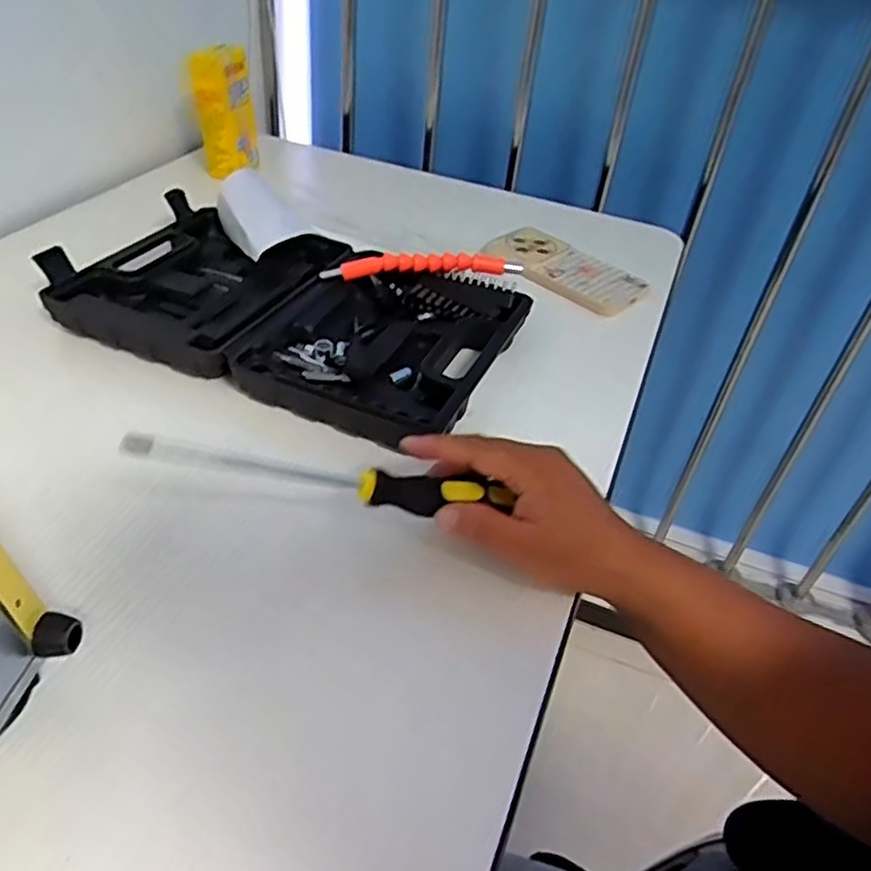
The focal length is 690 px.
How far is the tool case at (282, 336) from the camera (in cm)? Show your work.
Opposite edges: (46, 251), (483, 380)
Real size ≈ 37.2 cm
Size in the image = √((483 - 46)² + (380 - 251)²) = 456 px
Depth = focal length × real size / size in the image = 690 × 37.2 / 456 = 56.3 cm
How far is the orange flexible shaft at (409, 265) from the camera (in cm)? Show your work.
Opposite edges: (319, 274), (523, 266)
Real size ≈ 17.0 cm
Size in the image = √((523 - 319)² + (274 - 266)²) = 204 px
Depth = focal length × real size / size in the image = 690 × 17.0 / 204 = 57.5 cm
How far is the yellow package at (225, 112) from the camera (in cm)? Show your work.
Opposite edges: (210, 47), (240, 169)
Real size ≈ 13.9 cm
Size in the image = √((240 - 210)² + (169 - 47)²) = 126 px
Depth = focal length × real size / size in the image = 690 × 13.9 / 126 = 76.1 cm
